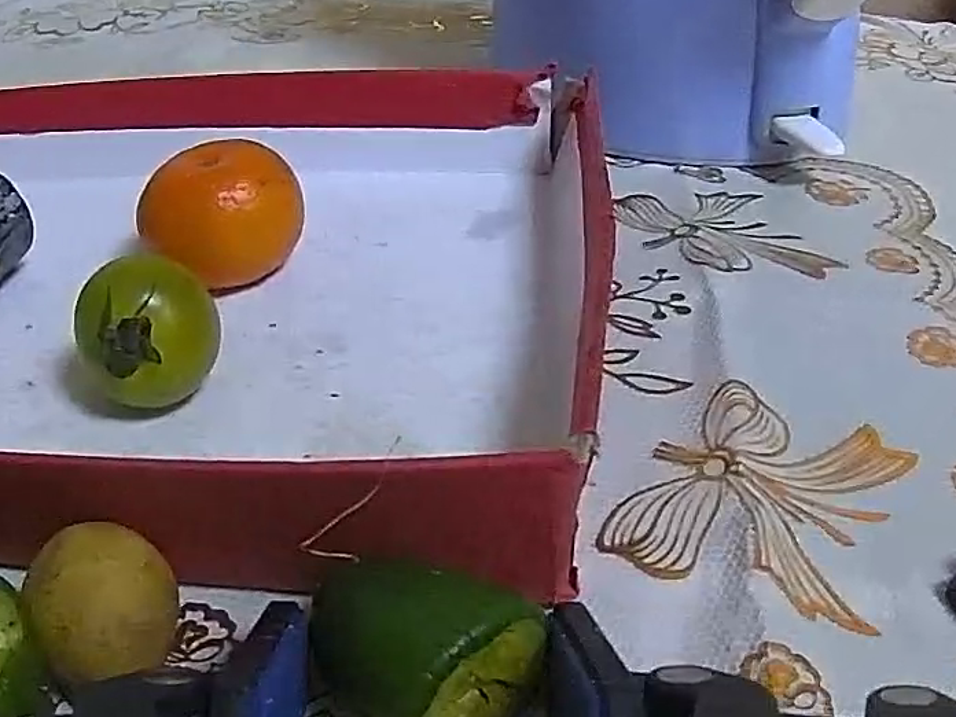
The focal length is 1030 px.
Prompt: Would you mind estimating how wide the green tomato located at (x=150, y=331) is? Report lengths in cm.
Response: roughly 3.1 cm

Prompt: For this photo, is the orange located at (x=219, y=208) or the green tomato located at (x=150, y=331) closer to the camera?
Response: the green tomato

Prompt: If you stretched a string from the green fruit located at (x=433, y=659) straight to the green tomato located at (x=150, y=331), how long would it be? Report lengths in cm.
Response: roughly 10.9 cm

